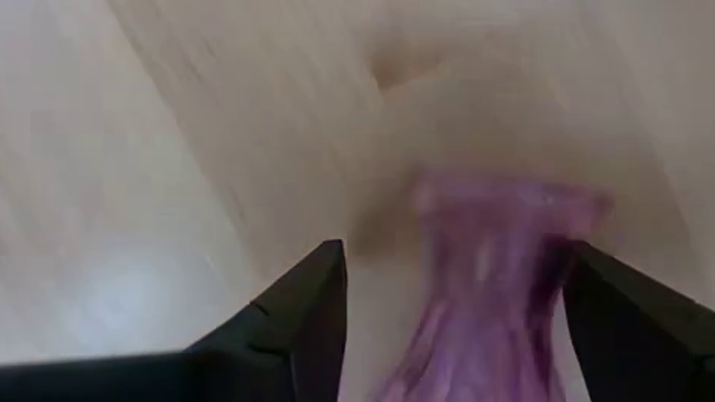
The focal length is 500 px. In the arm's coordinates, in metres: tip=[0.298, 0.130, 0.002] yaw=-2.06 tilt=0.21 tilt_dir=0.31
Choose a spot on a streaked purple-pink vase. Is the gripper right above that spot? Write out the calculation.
Streaked purple-pink vase: pixel (473, 326)
Going straight down, the gripper lands at: (467, 262)
Gap right in the picture ≈ 0.002 m
Gap up in the picture ≈ -0.016 m
Picture right, in the arm's axes = (cos(yaw), sin(yaw)) = (cos(-2.06), sin(-2.06)) = (-0.470, -0.883)
Picture up, in the arm's axes = (-sin(yaw), cos(yaw)) = (0.883, -0.470)
Move = gap right × picture right + gap up × picture up = 0.002 × (-0.470, -0.883) + (-0.016) × (0.883, -0.470) = (-0.015, 0.006) m
Goal = tip + move = (0.298, 0.130) + (-0.015, 0.006) = (0.283, 0.136) m
Distance to move = √((-0.015)² + 0.006²) = 0.016 m
Lined up (within 0.02 m)? 0.016 < 0.02, so yes
